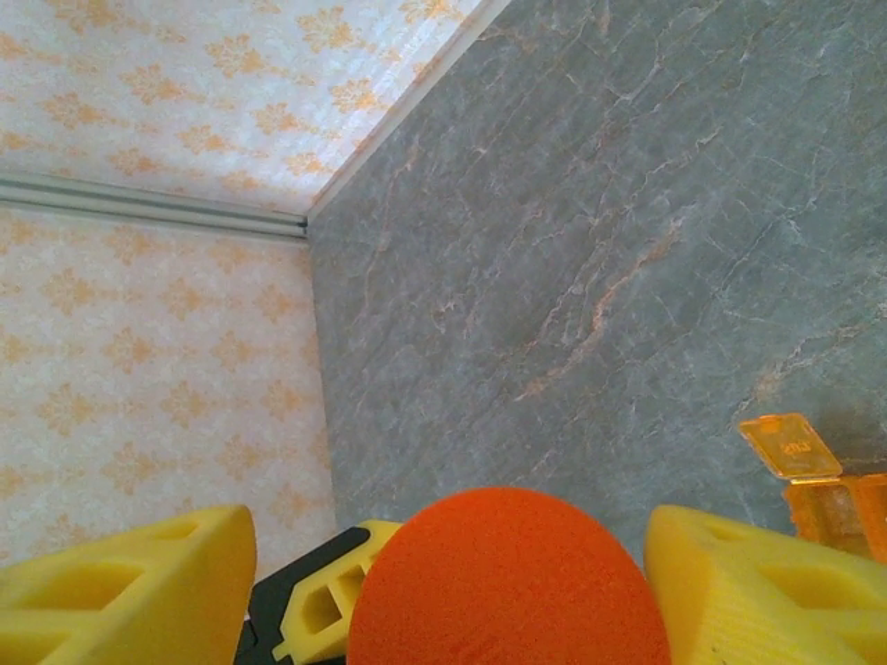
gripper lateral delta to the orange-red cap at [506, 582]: Right by 9 millimeters.
